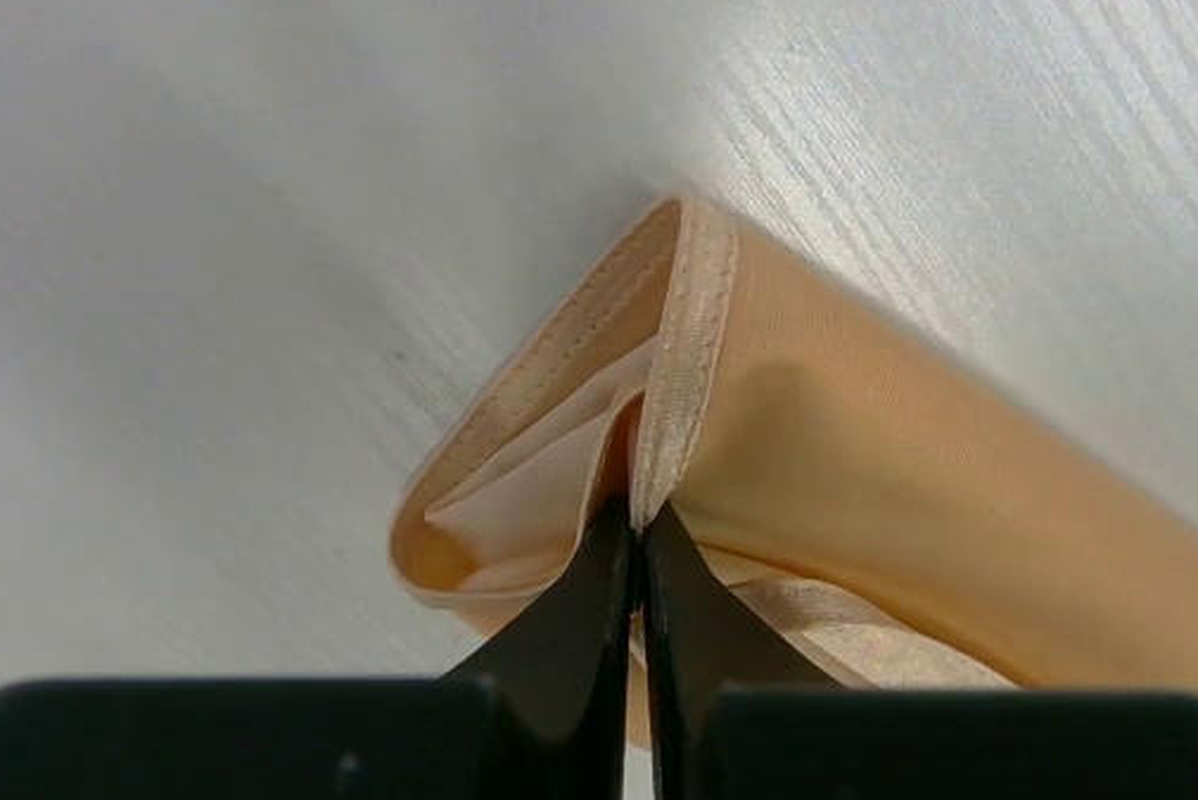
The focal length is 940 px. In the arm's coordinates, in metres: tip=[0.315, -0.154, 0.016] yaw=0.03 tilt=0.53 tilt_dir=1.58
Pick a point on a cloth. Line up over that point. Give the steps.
Cloth: at (914, 530)
Going straight down, the gripper lands at: (633, 505)
Error right in the picture ≈ 0.048 m
Error up in the picture ≈ -0.004 m
Picture right, in the arm's axes = (cos(yaw), sin(yaw)) = (cos(0.03), sin(0.03)) = (1.000, 0.030)
Picture up, in the arm's axes = (-sin(yaw), cos(yaw)) = (-0.030, 1.000)
Move = error right × picture right + error up × picture up = 0.048 × (1.000, 0.030) + (-0.004) × (-0.030, 1.000) = (0.048, -0.003) m
Goal = tip + move = (0.315, -0.154) + (0.048, -0.003) = (0.363, -0.157) m
Distance to move = √(0.048² + (-0.003)²) = 0.048 m
Lined up before moving (within 0.02 m)? 0.048 ≥ 0.02, so no
